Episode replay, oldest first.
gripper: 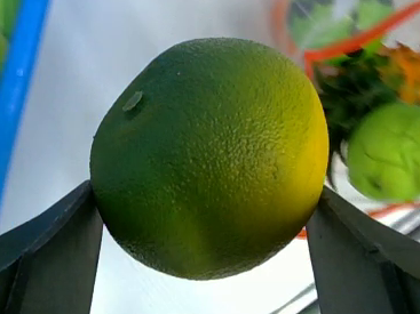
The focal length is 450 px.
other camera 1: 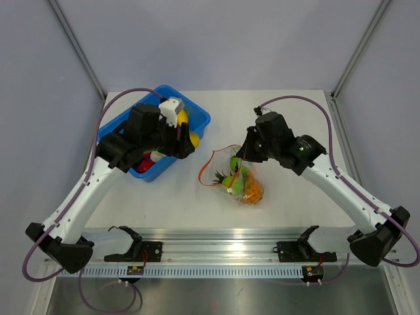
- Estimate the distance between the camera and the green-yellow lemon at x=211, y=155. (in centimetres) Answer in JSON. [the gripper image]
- {"result_cm": 10.8}
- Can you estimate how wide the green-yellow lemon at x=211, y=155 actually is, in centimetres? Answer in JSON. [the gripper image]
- {"result_cm": 7.1}
